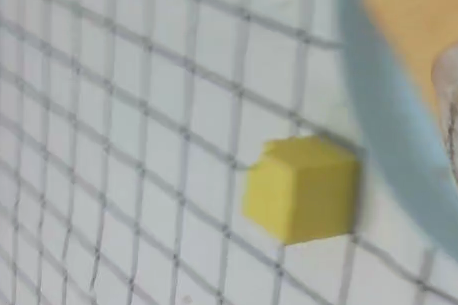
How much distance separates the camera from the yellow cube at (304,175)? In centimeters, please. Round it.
~37 cm.
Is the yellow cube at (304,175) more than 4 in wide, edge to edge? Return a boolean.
False
